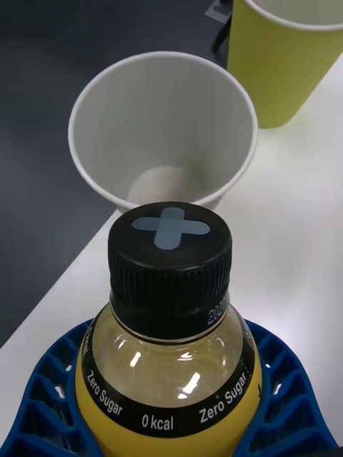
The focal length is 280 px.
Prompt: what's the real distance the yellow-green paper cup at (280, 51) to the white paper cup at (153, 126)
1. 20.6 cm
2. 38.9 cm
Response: 1

